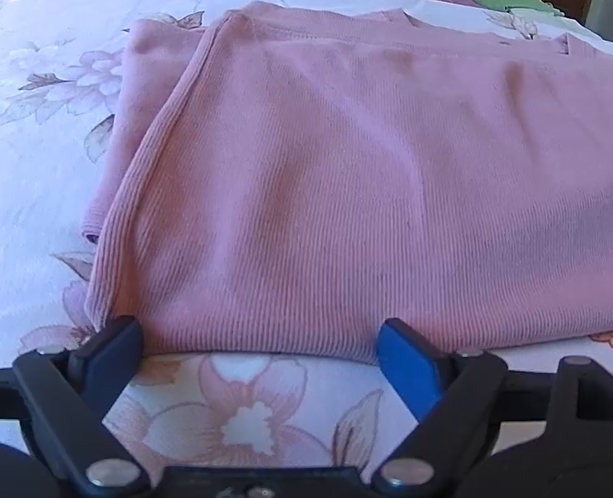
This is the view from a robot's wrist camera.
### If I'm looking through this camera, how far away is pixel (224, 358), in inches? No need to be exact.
6 inches

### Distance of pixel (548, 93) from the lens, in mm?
274 millimetres

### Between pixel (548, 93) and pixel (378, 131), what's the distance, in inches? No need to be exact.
5 inches

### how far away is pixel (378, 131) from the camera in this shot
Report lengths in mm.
228 millimetres

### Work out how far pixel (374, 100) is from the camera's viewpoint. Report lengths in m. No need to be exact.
0.25 metres

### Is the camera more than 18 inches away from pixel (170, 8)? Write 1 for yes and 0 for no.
0

